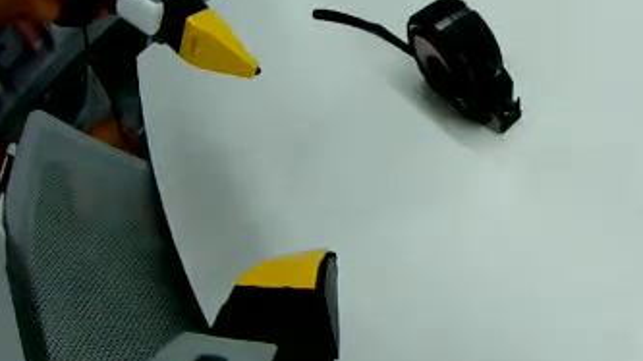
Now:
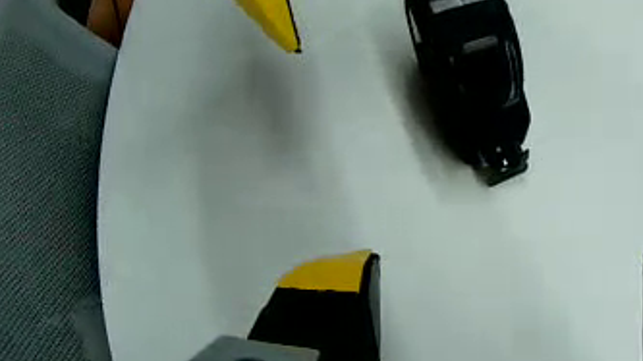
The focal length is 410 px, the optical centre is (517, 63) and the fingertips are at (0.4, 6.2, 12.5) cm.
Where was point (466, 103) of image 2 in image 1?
[473, 83]
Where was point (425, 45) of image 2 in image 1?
[437, 55]
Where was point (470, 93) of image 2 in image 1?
[475, 74]
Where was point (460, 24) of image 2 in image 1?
[458, 32]
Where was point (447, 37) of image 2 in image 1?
[453, 43]
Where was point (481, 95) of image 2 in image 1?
[481, 74]
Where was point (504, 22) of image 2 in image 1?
[482, 24]
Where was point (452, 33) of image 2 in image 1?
[455, 39]
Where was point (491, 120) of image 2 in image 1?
[489, 90]
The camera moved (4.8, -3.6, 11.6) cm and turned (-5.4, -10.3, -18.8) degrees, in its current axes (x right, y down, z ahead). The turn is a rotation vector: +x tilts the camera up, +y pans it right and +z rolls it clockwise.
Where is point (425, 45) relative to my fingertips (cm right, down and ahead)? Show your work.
In image 1: (437, 55)
Lens distortion: small
Corrected for the turn = (437, 55) rotated by (5.4, 10.3, 18.8) degrees = (523, 4)
Parallax in x = 523 - 425 = 98 px
Pixels from centre = 523 - 517 = 6 px
Depth = (focal length * move right - pixels from centre * move ahead) / parallax = (410 * 4.8 - 6 * 11.6) / 98 = (1968 - 69.6) / 98 = 1898.4 / 98 = 19.4 cm
Right of the camera = (x - centre x) * depth / focal length = (425 - 517) * 19.4 / 410 = -4.4 cm
Down from the camera = (y - centre y) * depth / focal length = (45 - 63) * 19.4 / 410 = -0.9 cm
Offset = (right, down, depth) - fingertips = (-4.4, -0.9, 19.4) - (0.4, 6.2, 12.5) = (-4.8, -7.1, 6.9) cm
Is that point where the fingertips would close? no
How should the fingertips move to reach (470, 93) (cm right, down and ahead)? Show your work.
In image 1: (475, 74)
Lens distortion: small
Corrected for the turn = (475, 74) rotated by (5.4, 10.3, 18.8) degrees = (553, 34)
Parallax in x = 553 - 470 = 83 px
Pixels from centre = 553 - 517 = 36 px
Depth = (focal length * move right - pixels from centre * move ahead) / parallax = (410 * 4.8 - 36 * 11.6) / 83 = (1968 - 417.6) / 83 = 1550.4 / 83 = 18.7 cm
Right of the camera = (x - centre x) * depth / focal length = (470 - 517) * 18.7 / 410 = -2.1 cm
Down from the camera = (y - centre y) * depth / focal length = (93 - 63) * 18.7 / 410 = 1.4 cm
Offset = (right, down, depth) - fingertips = (-2.1, 1.4, 18.7) - (0.4, 6.2, 12.5) = (-2.5, -4.8, 6.2) cm
Is that point where the fingertips would close? no
